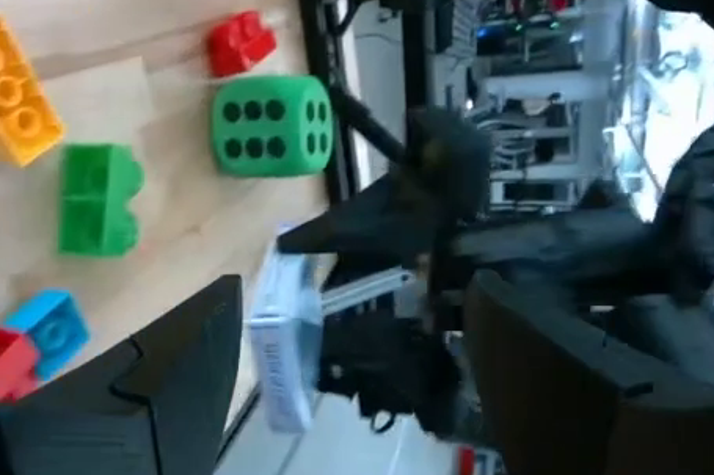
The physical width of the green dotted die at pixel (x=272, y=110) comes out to 10.1cm.
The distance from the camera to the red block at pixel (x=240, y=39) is 41.0cm.
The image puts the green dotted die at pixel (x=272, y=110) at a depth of 39.3cm.
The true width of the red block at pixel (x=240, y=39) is 4.1cm.
